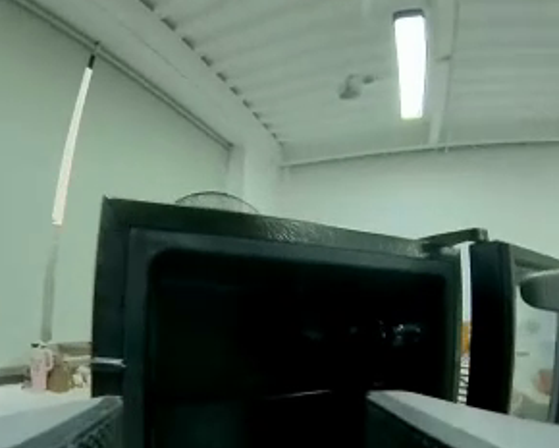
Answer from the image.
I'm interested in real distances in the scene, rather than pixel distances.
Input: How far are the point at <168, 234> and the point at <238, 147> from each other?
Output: Around 2.96m
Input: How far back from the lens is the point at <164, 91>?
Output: Around 2.17m
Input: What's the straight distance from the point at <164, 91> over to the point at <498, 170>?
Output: Around 3.41m
